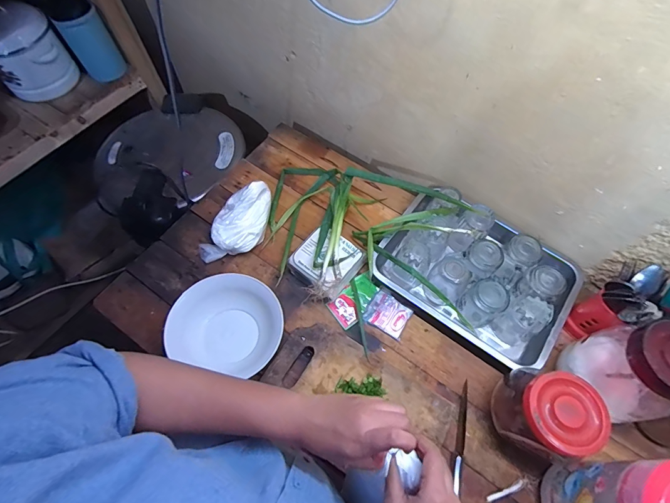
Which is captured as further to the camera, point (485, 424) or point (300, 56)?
point (300, 56)

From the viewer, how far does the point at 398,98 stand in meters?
0.70

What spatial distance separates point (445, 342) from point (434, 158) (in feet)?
1.21

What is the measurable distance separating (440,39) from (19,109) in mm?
1179

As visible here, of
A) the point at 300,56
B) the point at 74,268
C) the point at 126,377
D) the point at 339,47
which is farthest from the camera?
the point at 74,268

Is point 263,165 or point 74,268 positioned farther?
point 74,268

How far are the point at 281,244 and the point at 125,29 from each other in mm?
795

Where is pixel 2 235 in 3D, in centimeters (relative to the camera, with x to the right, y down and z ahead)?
(-121.7, -5.8, 132.5)

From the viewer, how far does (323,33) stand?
0.70 m

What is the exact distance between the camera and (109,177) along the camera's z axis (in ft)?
2.93

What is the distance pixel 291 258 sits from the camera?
0.70 meters

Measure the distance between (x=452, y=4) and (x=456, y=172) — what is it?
0.999 feet

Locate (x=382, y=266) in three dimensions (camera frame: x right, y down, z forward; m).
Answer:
(0.095, 0.030, 0.728)

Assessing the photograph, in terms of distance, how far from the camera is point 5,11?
0.88m

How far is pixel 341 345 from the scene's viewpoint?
64.3 cm

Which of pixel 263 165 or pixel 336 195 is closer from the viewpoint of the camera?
pixel 336 195

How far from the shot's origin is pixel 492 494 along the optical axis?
553 millimetres

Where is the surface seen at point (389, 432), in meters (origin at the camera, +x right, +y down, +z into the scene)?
(0.051, 0.171, 0.343)

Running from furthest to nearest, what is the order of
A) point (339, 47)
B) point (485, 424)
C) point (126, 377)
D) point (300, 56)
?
point (300, 56) > point (339, 47) > point (485, 424) > point (126, 377)

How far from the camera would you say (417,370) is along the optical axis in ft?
2.10

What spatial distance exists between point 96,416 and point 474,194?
2.293ft

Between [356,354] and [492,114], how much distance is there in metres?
0.47

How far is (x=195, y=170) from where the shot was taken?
0.90 metres
